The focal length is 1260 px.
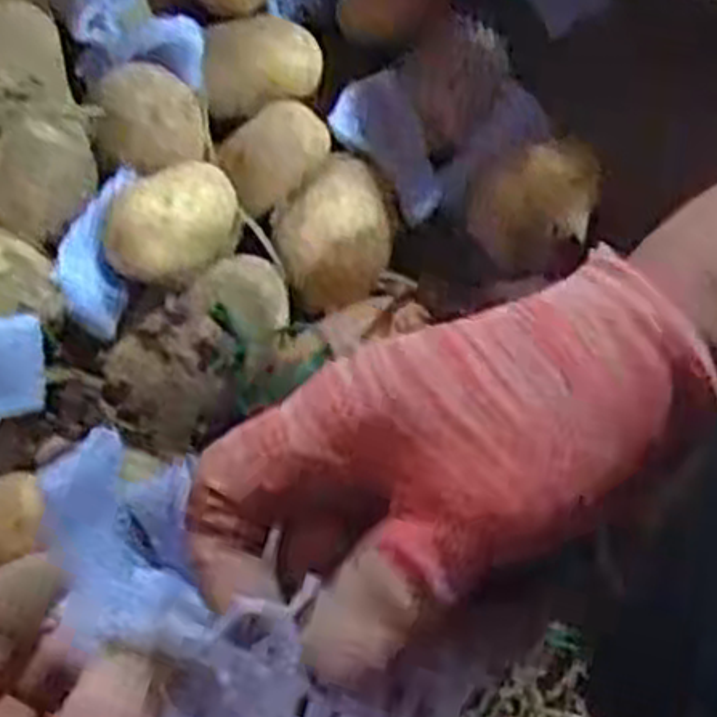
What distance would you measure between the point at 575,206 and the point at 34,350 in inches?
12.35

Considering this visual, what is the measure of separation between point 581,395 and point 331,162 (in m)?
0.455

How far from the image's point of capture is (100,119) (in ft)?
2.279

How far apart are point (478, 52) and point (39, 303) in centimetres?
32.0

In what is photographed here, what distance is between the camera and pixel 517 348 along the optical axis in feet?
0.992

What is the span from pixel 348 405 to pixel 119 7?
0.461m

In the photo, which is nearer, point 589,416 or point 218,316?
point 589,416

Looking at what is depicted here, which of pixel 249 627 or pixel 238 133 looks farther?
pixel 238 133

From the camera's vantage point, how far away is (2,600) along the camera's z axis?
1.138 ft

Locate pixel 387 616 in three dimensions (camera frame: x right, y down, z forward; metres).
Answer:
(0.007, 0.060, 0.296)

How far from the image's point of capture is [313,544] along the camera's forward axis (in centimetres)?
31.7

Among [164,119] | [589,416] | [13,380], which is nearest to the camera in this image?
[589,416]

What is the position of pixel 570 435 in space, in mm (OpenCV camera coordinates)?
(49, 18, 293)

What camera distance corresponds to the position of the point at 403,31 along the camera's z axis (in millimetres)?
813

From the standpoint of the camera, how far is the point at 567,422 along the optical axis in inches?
11.55

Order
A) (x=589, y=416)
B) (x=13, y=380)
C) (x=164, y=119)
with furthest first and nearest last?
(x=164, y=119)
(x=13, y=380)
(x=589, y=416)

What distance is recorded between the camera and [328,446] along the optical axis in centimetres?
30.7

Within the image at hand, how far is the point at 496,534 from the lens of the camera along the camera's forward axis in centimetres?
29.3

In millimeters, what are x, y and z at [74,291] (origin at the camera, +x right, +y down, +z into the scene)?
(-150, -36, 665)

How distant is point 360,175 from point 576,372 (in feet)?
1.494

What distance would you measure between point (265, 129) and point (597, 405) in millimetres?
470

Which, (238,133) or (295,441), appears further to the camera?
(238,133)

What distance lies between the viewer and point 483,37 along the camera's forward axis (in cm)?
79.5
